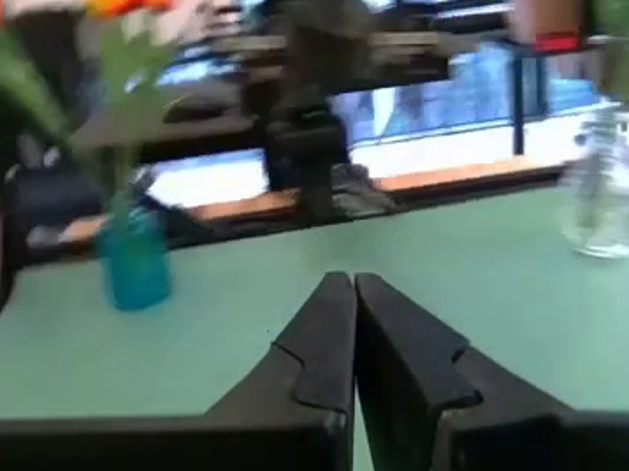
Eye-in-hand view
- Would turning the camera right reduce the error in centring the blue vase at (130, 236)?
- No.
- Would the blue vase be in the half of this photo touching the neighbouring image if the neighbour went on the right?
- No.
